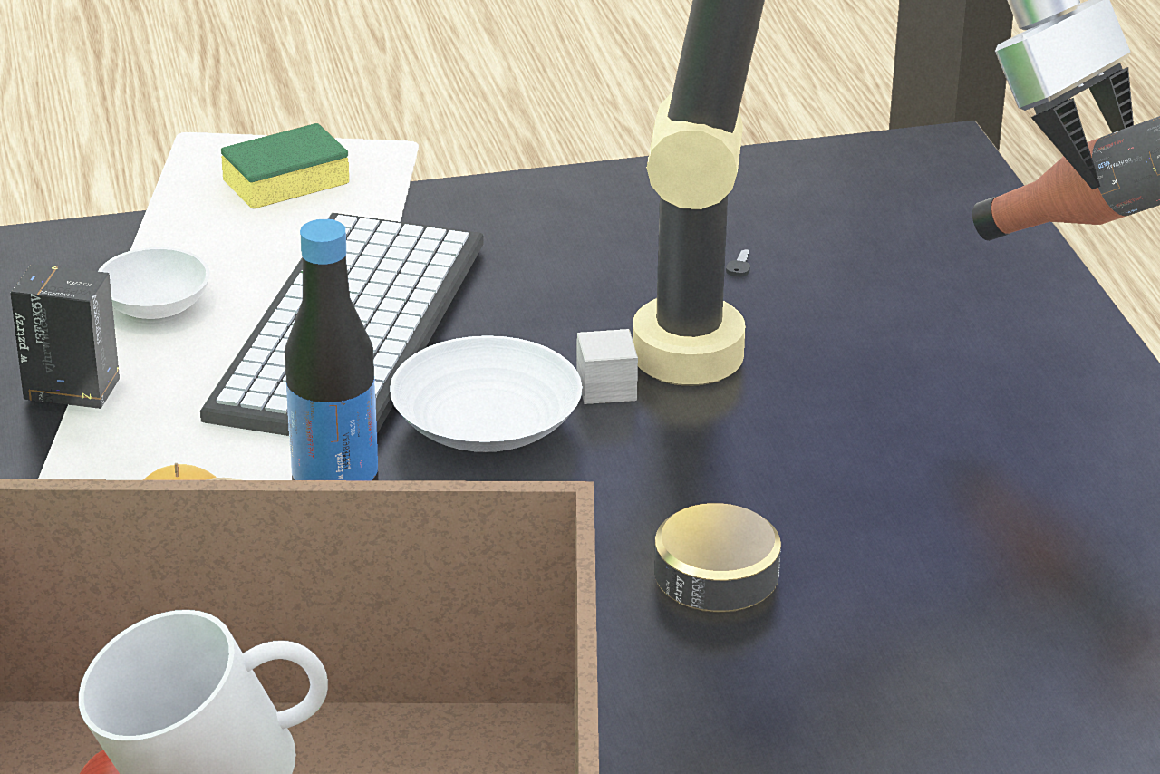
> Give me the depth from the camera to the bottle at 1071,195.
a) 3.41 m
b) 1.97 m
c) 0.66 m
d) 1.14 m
b
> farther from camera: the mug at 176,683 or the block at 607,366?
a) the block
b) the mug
a
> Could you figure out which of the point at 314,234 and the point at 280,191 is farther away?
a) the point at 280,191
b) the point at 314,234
a
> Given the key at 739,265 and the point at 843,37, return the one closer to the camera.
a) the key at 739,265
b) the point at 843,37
a
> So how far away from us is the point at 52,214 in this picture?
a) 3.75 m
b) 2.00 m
a
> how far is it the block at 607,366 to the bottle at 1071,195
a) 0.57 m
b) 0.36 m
b
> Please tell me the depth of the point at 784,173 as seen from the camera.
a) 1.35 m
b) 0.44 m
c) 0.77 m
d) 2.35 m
d
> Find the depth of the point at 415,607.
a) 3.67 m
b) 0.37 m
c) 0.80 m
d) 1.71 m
d
